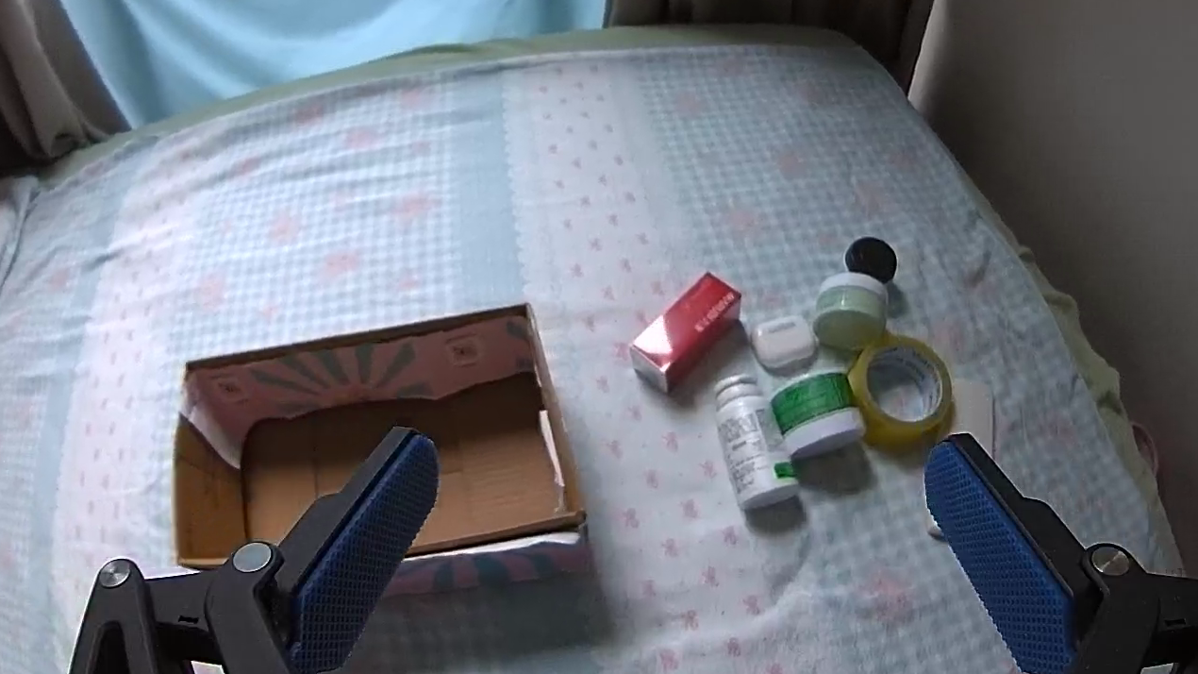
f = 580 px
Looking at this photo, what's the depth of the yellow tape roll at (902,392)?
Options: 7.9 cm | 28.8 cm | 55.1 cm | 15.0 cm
55.1 cm
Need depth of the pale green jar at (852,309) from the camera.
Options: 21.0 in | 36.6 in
21.0 in
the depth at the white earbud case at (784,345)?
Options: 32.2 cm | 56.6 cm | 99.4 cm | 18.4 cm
56.6 cm
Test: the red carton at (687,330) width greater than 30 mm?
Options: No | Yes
Yes
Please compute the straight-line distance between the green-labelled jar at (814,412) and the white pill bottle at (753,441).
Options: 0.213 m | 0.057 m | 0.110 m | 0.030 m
0.057 m
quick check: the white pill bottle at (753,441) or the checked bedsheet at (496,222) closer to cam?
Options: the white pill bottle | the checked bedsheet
the white pill bottle
